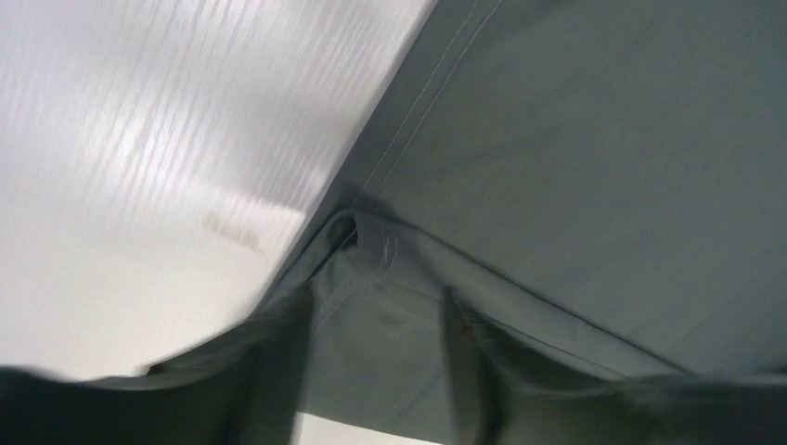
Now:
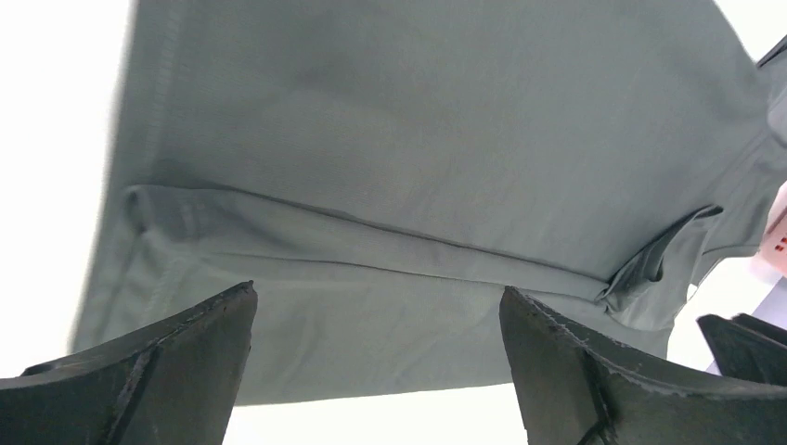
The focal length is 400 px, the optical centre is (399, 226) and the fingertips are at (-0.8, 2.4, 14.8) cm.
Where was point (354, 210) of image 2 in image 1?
[514, 271]
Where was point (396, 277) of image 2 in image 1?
[531, 343]
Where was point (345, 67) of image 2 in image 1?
[556, 139]
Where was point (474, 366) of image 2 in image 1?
out of view
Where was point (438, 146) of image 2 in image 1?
[612, 229]
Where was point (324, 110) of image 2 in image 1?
[523, 175]
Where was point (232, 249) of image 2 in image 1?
[401, 283]
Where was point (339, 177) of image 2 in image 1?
[511, 238]
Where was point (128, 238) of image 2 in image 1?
[321, 253]
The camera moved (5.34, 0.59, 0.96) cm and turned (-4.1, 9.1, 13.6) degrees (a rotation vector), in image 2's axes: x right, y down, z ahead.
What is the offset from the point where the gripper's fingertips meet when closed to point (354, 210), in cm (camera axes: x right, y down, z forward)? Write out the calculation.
In image 1: (514, 271)
Lens distortion: small
Without the rotation = (514, 271) rotated by (4.1, -9.1, -13.6) degrees = (452, 222)
Parallax in x = 452 - 354 = 98 px
Pixels from centre = 452 - 399 = 53 px
Depth = (focal length · move right - pixels from centre · move ahead) / parallax = (400 · 5.34 - 53 · 0.96) / 98 = (2136 - 50.88) / 98 = 2085.12 / 98 = 21.3 cm
Right of the camera = (x - centre x) · depth / focal length = (354 - 399) · 21.3 / 400 = -2.4 cm
Down from the camera = (y - centre y) · depth / focal length = (210 - 226) · 21.3 / 400 = -0.9 cm
From the fingertips = (right, down, depth) - fingertips = (-2.4, -0.9, 21.3) - (-0.8, 2.4, 14.8) = (-1.6, -3.3, 6.5) cm
Between the fingers? no
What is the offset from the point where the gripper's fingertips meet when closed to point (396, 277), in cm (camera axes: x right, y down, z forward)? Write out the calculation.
In image 1: (531, 343)
Lens distortion: small
Without the rotation = (531, 343) rotated by (4.1, -9.1, -13.6) degrees = (481, 284)
Parallax in x = 481 - 396 = 85 px
Pixels from centre = 481 - 399 = 82 px
Depth = (focal length · move right - pixels from centre · move ahead) / parallax = (400 · 5.34 - 82 · 0.96) / 85 = (2136 - 78.72) / 85 = 2057.28 / 85 = 24.2 cm
Right of the camera = (x - centre x) · depth / focal length = (396 - 399) · 24.2 / 400 = -0.2 cm
Down from the camera = (y - centre y) · depth / focal length = (277 - 226) · 24.2 / 400 = 3.1 cm
From the fingertips = (right, down, depth) - fingertips = (-0.2, 3.1, 24.2) - (-0.8, 2.4, 14.8) = (0.6, 0.7, 9.4) cm
Between the fingers? no
